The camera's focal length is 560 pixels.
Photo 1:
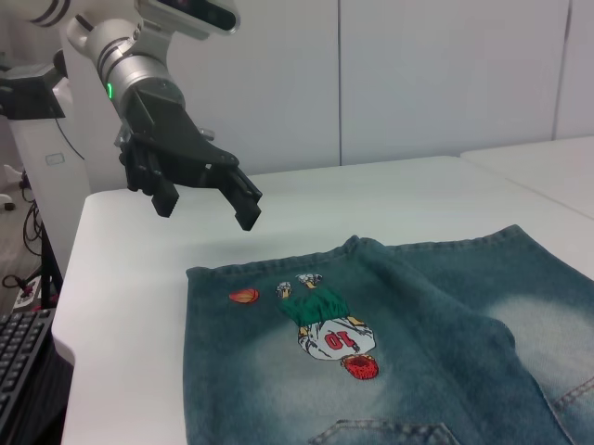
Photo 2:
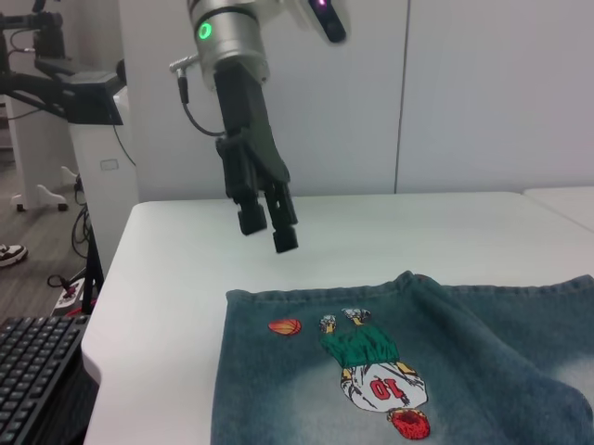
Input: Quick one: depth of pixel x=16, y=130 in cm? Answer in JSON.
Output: {"value_cm": 260.6}
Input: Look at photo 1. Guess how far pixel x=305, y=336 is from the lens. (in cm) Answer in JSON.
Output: {"value_cm": 44.9}
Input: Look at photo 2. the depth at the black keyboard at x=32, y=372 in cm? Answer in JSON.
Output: {"value_cm": 70.7}
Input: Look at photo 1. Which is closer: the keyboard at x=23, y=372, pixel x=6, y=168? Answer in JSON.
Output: {"value": "keyboard at x=23, y=372"}
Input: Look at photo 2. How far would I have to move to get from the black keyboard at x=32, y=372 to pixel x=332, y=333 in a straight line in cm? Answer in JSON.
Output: {"value_cm": 44.5}
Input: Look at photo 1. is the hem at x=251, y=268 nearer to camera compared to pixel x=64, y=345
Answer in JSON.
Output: {"value": false}
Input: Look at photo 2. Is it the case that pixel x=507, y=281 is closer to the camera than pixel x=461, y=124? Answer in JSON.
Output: {"value": true}
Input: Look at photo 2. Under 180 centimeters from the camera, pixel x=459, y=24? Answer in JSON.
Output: {"value": true}
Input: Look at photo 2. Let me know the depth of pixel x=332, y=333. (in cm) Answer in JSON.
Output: {"value_cm": 46.5}
